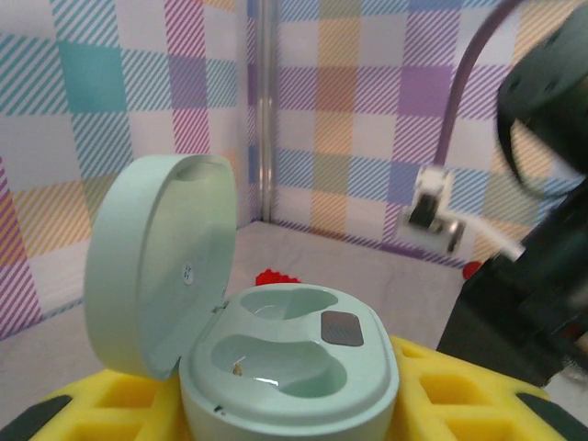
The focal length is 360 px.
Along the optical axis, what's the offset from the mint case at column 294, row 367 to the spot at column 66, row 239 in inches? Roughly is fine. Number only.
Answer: 17
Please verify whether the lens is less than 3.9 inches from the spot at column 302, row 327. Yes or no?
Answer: Yes
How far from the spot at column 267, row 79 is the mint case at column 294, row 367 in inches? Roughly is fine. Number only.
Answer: 31
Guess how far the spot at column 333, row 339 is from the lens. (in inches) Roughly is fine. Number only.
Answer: 3
